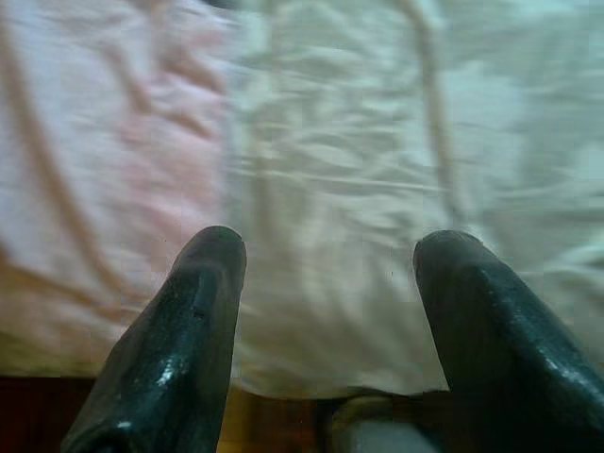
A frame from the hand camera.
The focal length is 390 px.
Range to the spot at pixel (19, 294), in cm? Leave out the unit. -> 25.1
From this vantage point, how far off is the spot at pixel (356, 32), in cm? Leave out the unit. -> 29.9
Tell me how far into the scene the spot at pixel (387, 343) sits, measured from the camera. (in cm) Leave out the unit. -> 26.0
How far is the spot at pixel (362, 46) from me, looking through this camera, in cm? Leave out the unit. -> 29.6
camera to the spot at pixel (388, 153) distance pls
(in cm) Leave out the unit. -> 27.3
